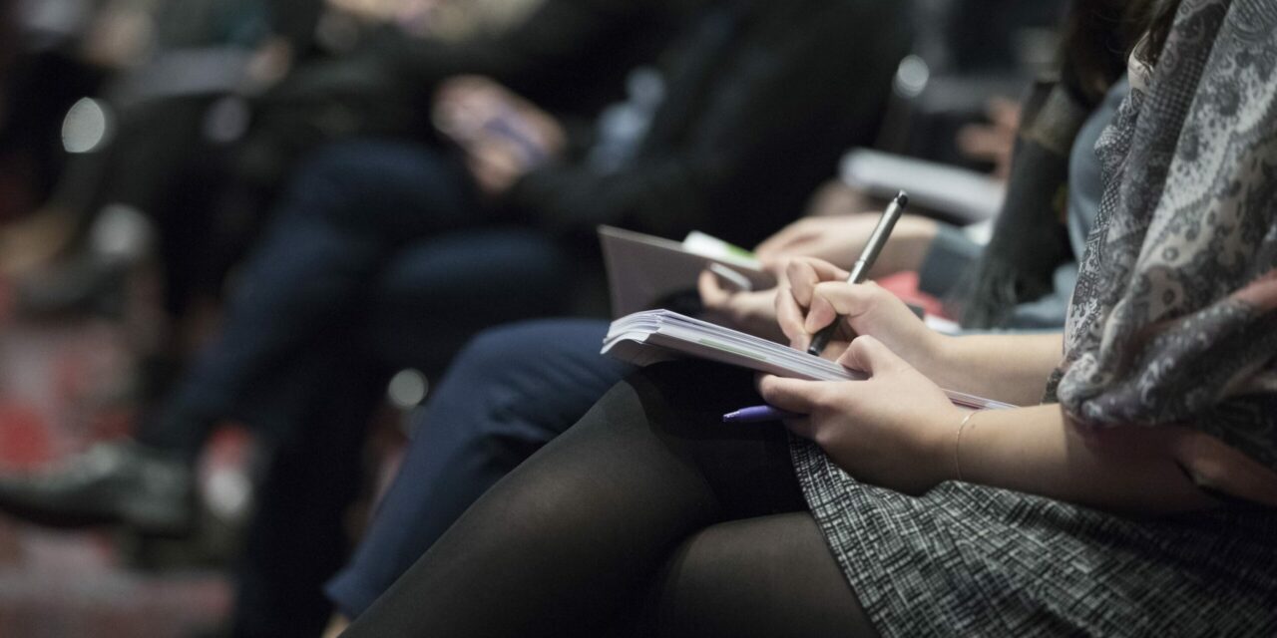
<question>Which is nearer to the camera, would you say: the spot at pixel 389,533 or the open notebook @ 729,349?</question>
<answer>open notebook @ 729,349</answer>
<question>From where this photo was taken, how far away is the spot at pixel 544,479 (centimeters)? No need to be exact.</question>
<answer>123</answer>
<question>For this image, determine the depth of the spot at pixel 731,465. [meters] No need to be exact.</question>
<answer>1.26</answer>
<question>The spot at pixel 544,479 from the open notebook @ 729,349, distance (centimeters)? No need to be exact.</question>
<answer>14</answer>
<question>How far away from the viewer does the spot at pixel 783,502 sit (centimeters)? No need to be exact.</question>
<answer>126</answer>
